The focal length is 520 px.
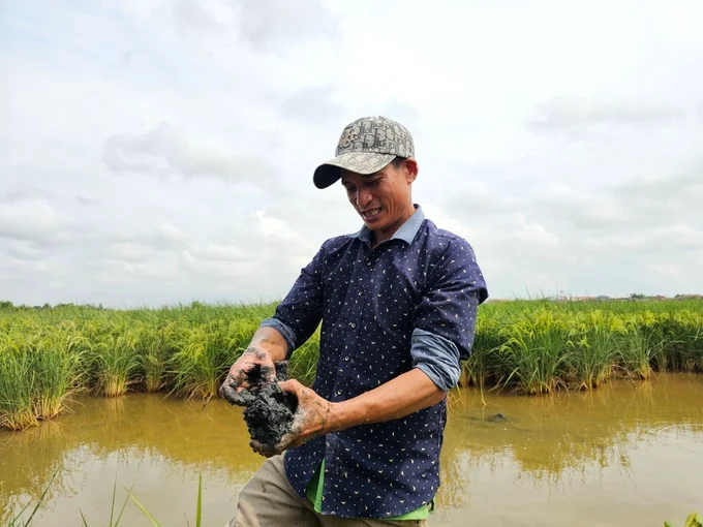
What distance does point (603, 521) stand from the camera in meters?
3.00

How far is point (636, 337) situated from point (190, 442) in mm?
5709

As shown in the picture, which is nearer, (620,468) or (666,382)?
(620,468)

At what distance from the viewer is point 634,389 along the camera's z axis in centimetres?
645

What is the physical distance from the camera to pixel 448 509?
3227 millimetres

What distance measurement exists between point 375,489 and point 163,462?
10.9 feet

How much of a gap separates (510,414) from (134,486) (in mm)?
3443

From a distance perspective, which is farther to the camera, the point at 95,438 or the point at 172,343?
the point at 172,343

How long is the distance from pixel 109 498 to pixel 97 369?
3475 mm

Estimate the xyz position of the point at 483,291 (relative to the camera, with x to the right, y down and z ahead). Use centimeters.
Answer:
(38, 8, 150)

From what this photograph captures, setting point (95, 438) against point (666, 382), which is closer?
point (95, 438)

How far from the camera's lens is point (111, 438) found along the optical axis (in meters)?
4.83

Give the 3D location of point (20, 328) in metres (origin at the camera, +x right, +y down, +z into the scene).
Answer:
(-4.93, 0.96, 7.80)

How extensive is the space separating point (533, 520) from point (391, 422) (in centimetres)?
212

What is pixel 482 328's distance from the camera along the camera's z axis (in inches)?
257

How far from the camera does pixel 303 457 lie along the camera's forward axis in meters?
1.56

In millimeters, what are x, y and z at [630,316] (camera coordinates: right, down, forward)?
(4140, 791, 7789)

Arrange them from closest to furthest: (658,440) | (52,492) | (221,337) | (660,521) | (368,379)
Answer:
(368,379) → (660,521) → (52,492) → (658,440) → (221,337)

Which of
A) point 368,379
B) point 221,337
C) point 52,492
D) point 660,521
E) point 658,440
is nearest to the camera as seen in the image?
point 368,379

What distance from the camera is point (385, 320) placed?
1.52 meters

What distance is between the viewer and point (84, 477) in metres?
3.92

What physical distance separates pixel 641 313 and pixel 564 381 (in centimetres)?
272

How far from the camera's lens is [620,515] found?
3070 mm
